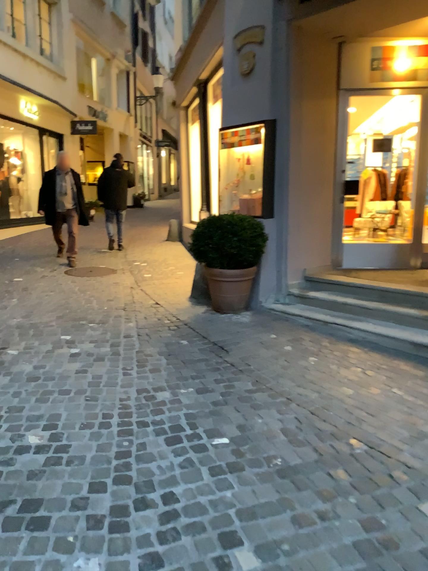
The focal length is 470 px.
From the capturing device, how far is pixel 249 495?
2000 mm

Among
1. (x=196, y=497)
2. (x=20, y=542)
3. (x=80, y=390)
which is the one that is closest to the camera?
(x=20, y=542)

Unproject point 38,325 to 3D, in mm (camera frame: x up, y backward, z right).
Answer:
(-413, -4191, -1560)

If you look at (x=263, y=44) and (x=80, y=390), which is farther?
(x=263, y=44)

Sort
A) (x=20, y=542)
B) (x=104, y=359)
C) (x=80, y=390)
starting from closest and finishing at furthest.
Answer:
(x=20, y=542)
(x=80, y=390)
(x=104, y=359)

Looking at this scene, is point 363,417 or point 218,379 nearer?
point 363,417

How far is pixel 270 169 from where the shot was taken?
4.80 metres

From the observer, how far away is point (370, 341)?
3912mm

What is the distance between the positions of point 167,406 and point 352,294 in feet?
8.24

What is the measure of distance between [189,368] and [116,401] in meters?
0.70

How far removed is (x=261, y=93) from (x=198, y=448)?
369 centimetres

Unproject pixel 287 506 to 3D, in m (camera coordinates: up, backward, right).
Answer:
(-0.93, -1.94, 0.31)

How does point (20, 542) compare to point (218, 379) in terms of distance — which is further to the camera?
point (218, 379)

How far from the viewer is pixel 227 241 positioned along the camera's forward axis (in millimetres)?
4492

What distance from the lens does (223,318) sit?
4.57m

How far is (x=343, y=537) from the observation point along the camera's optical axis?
1.77 m

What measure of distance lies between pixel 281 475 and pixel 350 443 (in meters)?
0.49

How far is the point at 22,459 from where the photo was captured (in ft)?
7.27

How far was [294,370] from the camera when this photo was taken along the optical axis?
3.38 metres

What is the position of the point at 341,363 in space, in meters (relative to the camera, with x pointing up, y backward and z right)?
(-0.63, -3.51, 0.95)

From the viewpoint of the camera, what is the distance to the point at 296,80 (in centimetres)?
482

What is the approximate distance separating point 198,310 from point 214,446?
2527mm

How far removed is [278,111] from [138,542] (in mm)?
4033
